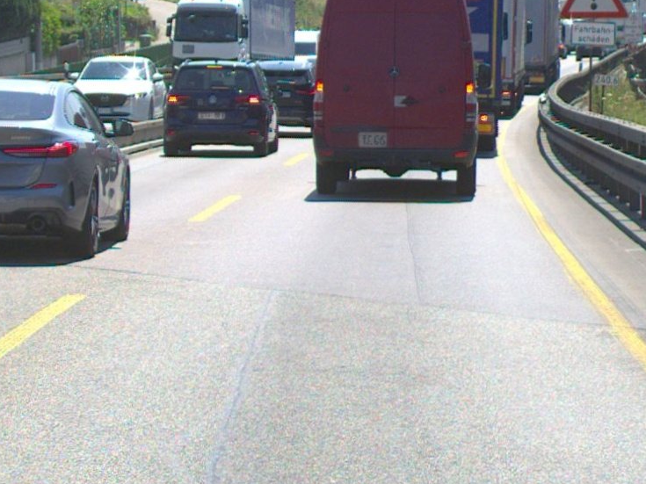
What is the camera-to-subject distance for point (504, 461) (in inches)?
468

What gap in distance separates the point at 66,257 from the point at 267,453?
467 inches

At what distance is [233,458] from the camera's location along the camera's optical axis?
11.8 m

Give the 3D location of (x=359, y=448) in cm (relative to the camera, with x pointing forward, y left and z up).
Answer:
(1215, -15, -83)

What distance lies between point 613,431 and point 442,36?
22.3 meters

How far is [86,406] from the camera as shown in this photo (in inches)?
537

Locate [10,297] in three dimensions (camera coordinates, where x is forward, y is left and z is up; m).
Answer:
(19.79, 2.05, -0.36)

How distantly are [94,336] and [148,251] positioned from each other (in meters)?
7.97

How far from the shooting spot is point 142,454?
470 inches

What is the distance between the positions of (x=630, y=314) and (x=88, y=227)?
215 inches

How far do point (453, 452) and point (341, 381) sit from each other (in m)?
2.70

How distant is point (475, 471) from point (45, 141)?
11.8 meters

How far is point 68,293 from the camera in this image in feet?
65.5

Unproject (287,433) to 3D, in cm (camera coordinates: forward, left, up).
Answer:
(1265, 15, -80)

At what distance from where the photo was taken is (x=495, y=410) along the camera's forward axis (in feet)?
44.4

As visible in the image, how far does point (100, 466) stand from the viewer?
1149 cm

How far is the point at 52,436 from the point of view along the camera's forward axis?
1249 cm

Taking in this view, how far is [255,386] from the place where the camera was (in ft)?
47.9
